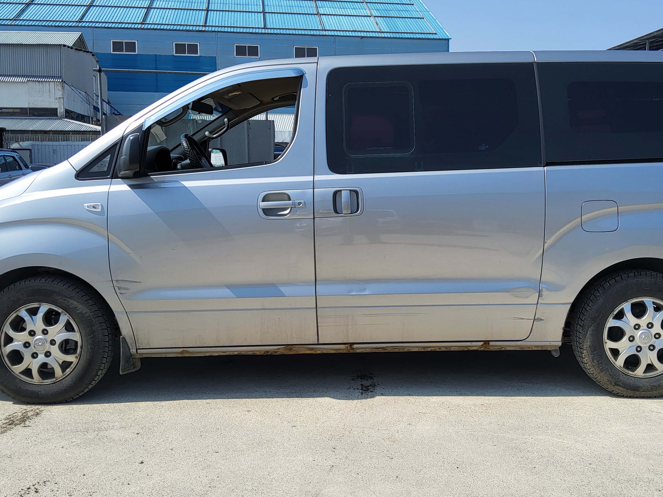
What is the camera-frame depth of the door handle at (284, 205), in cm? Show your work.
Opposite edges: (258, 206), (305, 204)
Real size across the line of sight ≈ 24.3 cm
Size in pixels = sqrt((305 - 258)^2 + (206 - 204)^2) = 47 px
Focal length ≈ 730 px
Depth = focal length * real size / size in pixels = 730 * 24.3 / 47 = 377.4 cm
